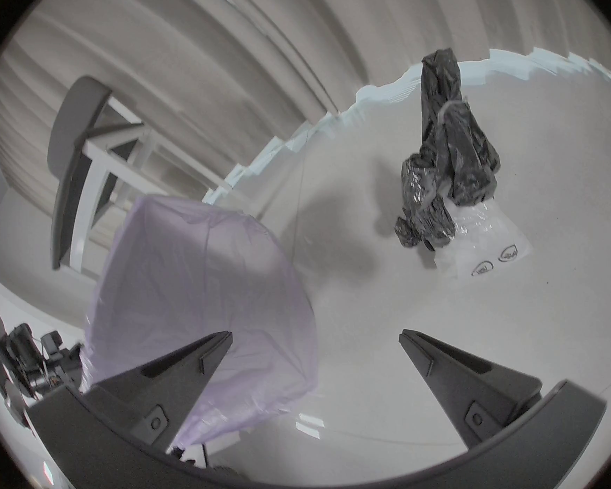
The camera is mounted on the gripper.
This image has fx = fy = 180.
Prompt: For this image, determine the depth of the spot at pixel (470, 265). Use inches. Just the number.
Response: 5.3

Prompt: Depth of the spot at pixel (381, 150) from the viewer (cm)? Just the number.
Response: 31.4

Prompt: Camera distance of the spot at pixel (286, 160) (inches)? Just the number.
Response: 20.9

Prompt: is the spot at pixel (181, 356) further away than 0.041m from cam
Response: yes

